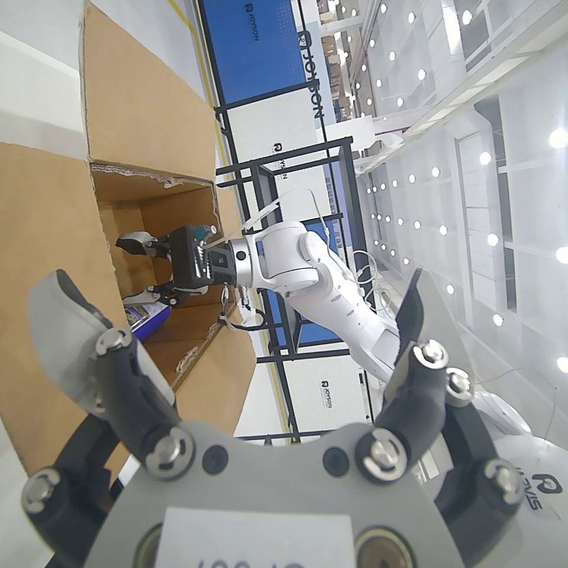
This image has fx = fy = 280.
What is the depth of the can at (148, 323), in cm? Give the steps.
Real span ≈ 4.8 cm
Endpoints: (147, 303), (150, 336)
Span in pixels = √((150 − 147)² + (336 − 303)²) = 33 px
Distance = focal length × real span / span in pixels = 280 × 4.8 / 33 = 40.7 cm
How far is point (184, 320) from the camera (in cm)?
48.8
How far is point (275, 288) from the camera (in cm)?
42.4
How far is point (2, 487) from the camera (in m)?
0.245
